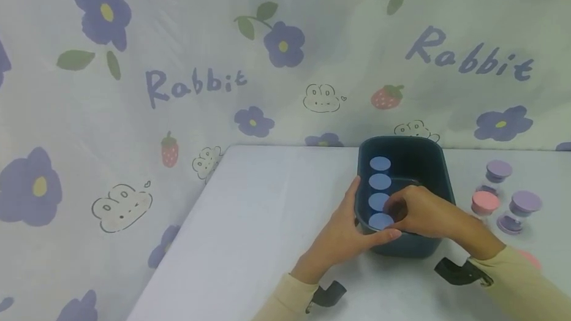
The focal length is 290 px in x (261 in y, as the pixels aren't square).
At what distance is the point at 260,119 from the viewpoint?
787 millimetres

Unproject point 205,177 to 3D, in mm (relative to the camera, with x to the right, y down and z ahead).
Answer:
(-210, 49, 802)

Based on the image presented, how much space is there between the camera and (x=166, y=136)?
64.8cm

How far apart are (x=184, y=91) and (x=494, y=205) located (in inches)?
25.96

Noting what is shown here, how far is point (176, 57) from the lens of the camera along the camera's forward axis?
586 mm

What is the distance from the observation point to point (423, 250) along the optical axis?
0.508 metres

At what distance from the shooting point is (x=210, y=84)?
67.4 centimetres

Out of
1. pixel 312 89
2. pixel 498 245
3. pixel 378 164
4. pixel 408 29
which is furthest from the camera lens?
pixel 312 89

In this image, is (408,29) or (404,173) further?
(404,173)

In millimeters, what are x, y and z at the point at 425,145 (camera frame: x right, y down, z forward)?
(275, -33, 538)

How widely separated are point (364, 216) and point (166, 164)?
0.435 metres

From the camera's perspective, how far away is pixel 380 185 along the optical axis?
547 millimetres

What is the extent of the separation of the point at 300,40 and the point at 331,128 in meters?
0.278

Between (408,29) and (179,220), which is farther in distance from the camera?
(179,220)

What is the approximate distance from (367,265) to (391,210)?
0.133 meters

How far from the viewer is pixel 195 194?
0.762 m

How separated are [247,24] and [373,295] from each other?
0.619m

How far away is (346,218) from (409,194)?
0.110 m

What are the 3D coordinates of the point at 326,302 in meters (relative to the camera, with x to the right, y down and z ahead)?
(0.065, 0.244, 0.464)

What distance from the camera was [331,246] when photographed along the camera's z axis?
0.446 m

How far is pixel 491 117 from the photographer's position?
1.992 ft

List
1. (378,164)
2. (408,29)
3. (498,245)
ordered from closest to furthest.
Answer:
(498,245)
(408,29)
(378,164)

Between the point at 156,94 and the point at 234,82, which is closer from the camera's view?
the point at 156,94
